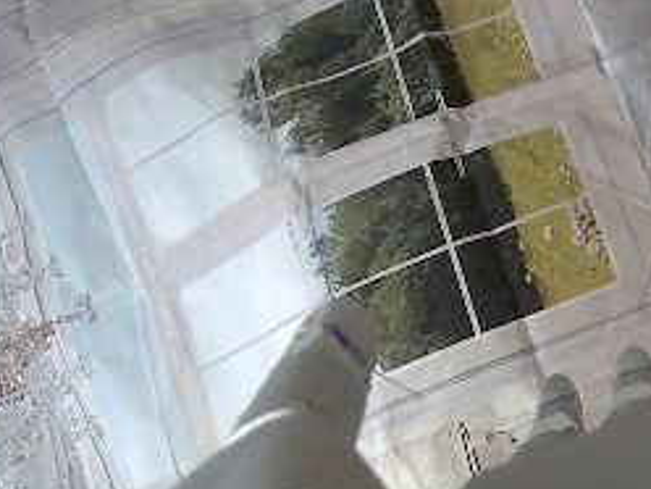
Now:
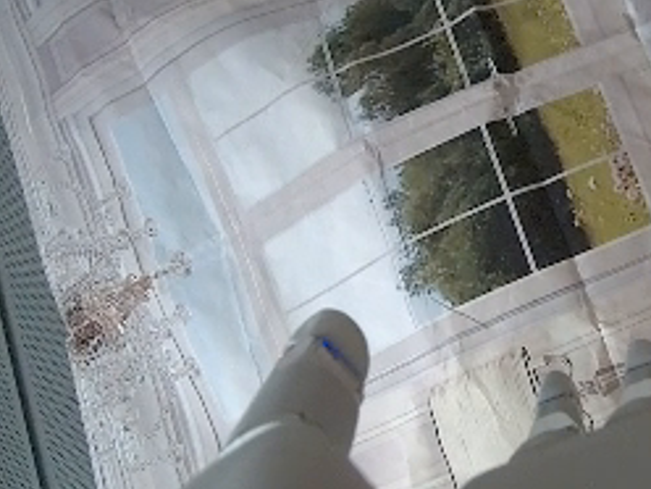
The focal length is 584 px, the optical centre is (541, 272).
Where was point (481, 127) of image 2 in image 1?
[424, 167]
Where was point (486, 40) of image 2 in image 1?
[435, 70]
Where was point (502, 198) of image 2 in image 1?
[444, 248]
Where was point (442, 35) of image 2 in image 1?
[386, 62]
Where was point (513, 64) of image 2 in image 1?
[463, 97]
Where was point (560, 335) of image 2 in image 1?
[505, 408]
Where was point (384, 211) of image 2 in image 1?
[311, 258]
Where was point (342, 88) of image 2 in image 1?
[271, 117]
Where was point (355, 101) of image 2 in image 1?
[285, 133]
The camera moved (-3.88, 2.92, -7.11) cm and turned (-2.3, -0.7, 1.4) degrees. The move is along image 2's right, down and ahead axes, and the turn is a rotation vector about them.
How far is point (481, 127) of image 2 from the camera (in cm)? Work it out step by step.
Match in image 1: (424, 167)
Lens distortion: small, but non-square pixels can throw off triangulation
Depth by eye ≈ 58.3 cm
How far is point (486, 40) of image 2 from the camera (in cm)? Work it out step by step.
Match in image 1: (435, 70)
Lens distortion: small, but non-square pixels can throw off triangulation
Depth by eye ≈ 60.9 cm
